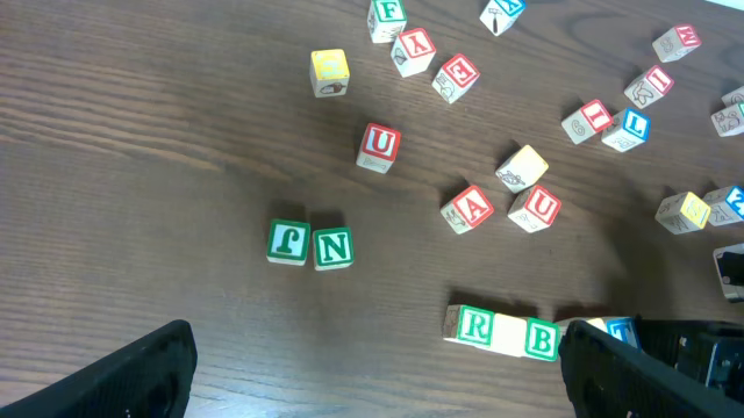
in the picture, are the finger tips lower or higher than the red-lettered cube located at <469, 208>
Lower

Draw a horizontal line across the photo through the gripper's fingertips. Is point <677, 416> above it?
No

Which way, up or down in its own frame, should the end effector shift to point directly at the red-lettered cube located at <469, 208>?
Down

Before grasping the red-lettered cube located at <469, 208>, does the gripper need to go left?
No

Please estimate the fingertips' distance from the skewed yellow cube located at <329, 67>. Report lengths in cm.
About 29.5 cm

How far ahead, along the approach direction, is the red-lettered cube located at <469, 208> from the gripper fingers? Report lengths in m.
About 0.227 m

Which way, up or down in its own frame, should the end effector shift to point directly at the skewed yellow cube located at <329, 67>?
Up

